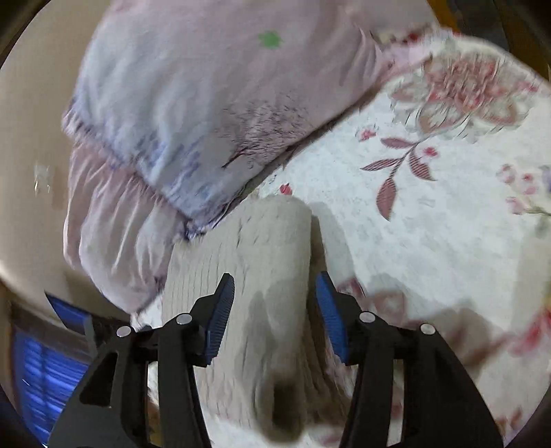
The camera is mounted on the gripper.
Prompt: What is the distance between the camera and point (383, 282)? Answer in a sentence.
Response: Relative to the camera, point (383, 282) sits at a depth of 13.3 centimeters.

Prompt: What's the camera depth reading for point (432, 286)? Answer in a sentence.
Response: The scene depth at point (432, 286) is 10.5 centimeters.

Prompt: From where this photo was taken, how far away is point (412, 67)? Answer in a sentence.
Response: Point (412, 67) appears at a camera distance of 17.4 centimeters.

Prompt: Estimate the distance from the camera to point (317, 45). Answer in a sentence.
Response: From the lens, point (317, 45) is about 16.3 centimeters away.

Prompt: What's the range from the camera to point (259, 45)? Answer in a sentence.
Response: Seen from the camera, point (259, 45) lies at a depth of 16.2 centimeters.

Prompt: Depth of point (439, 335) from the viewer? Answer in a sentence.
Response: The camera sees point (439, 335) at a depth of 5.6 centimeters.

